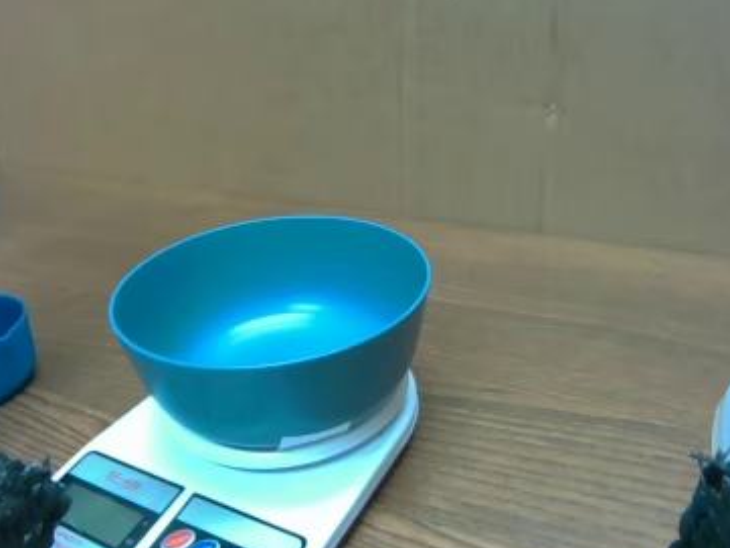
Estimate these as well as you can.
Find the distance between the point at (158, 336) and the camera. 37.6cm
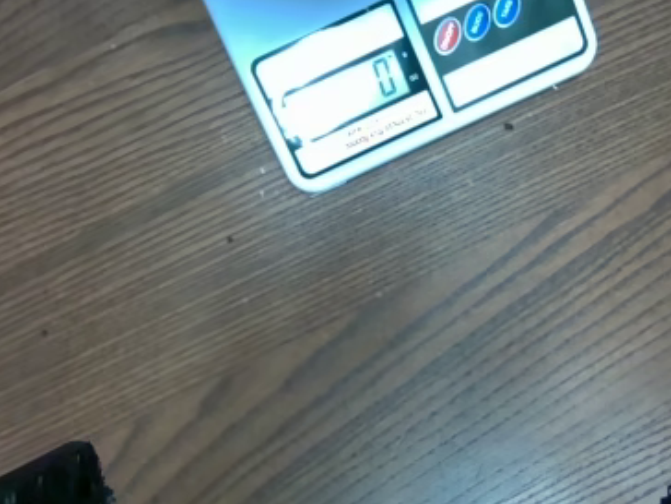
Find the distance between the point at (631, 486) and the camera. 28.6cm
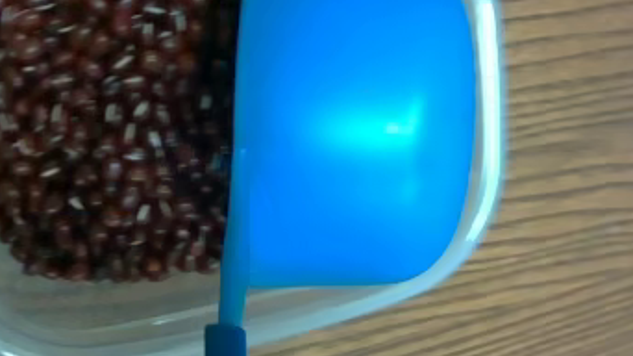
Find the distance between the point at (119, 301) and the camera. 21.2cm
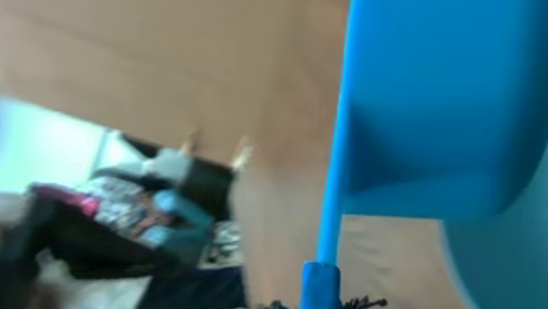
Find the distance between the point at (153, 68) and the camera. 92.7cm
